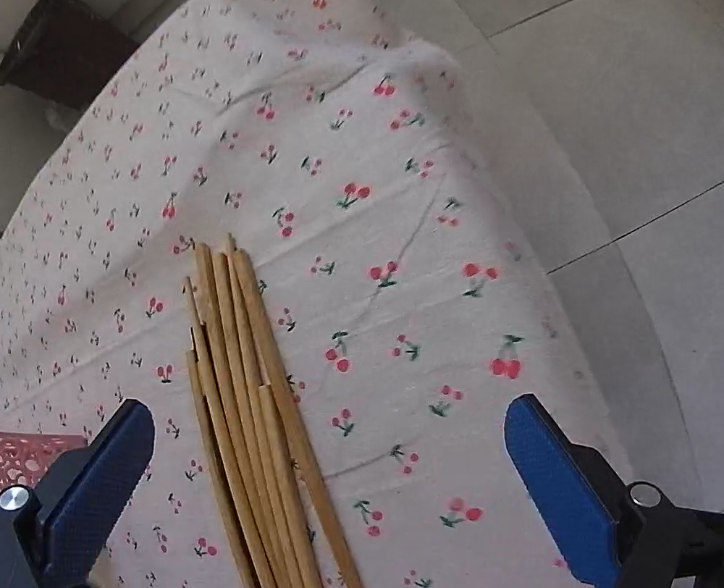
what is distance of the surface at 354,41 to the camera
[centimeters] 28.6
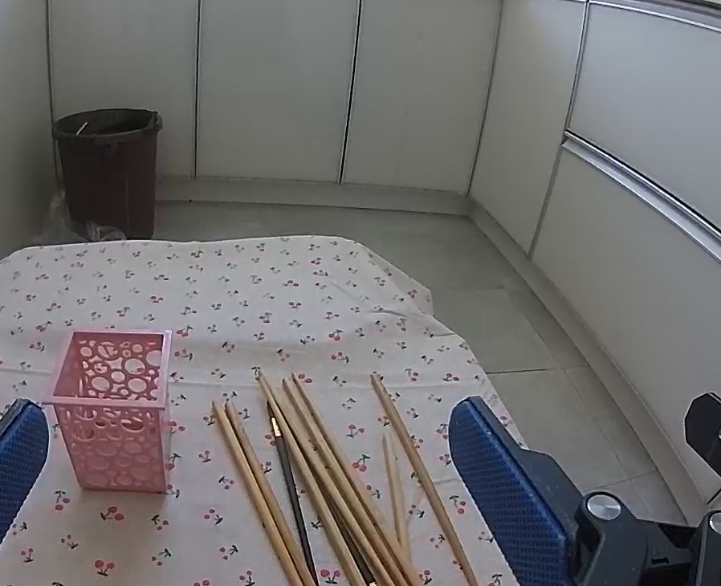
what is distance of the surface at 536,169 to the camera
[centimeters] 114.7
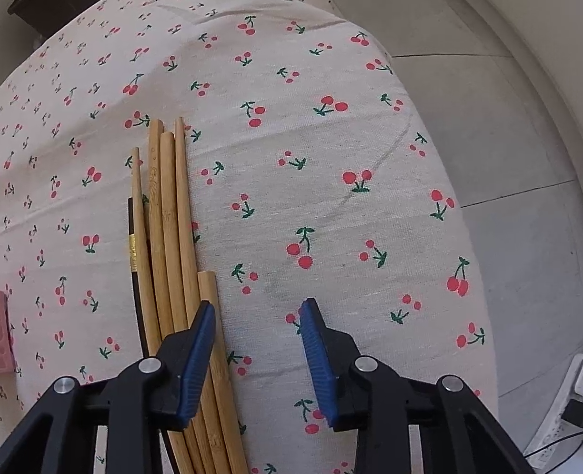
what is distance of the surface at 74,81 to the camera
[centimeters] 16.7
